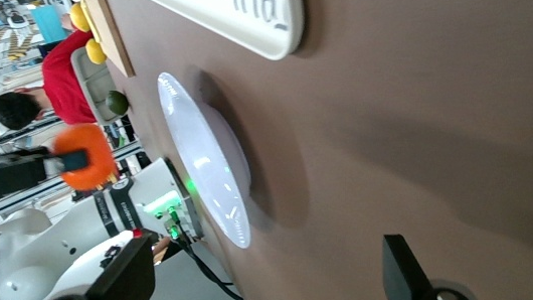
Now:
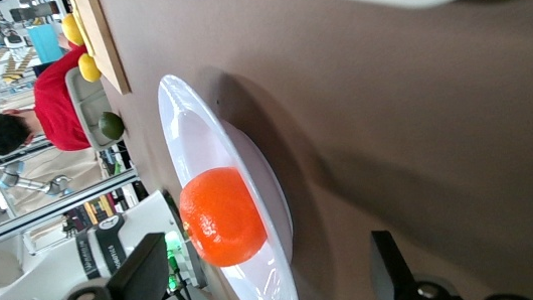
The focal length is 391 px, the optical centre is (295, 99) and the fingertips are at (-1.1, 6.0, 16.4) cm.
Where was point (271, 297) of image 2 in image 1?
[235, 218]
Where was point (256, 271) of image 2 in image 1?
[226, 203]
